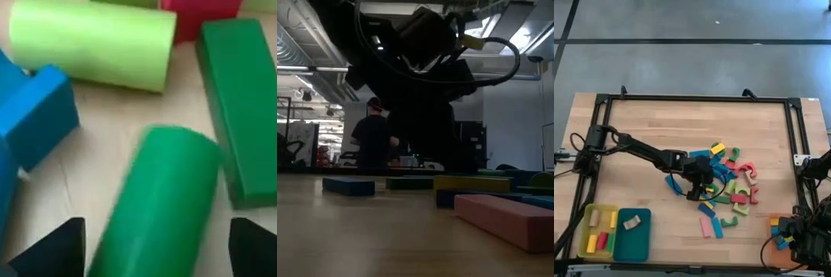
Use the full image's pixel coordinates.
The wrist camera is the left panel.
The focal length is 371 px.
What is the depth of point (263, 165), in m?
0.12
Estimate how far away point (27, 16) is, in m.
0.13
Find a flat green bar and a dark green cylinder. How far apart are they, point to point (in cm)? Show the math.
Flat green bar: at (252, 113), depth ≈ 13.0 cm
Dark green cylinder: at (152, 234), depth ≈ 10.2 cm
Gap in the image plane ≈ 5.4 cm
Depth gap = 13.0 - 10.2 = 2.8 cm
Distance = √(gap in the image plane² + depth gap²) = √(5.4² + 2.8²) = 6.1 cm
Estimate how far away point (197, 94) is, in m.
0.15
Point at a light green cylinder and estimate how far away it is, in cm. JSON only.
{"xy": [93, 41], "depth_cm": 13.0}
